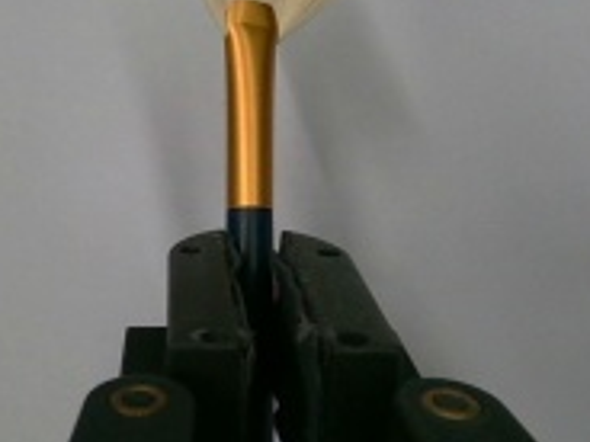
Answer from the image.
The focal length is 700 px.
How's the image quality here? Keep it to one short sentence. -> It's a bit soft and low-res, with dim light leaving the gripper jaws quite dark.
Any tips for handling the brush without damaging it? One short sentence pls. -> Grip it by the handle with light pressure and keep the bristles from pressing against anything.
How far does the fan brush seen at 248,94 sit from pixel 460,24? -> 8.4 cm.
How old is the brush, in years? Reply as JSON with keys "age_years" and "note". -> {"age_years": null, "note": "can't tell the age from a photo"}
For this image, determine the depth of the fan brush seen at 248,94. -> 9.1 cm.
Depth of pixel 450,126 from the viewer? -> 15.1 cm.
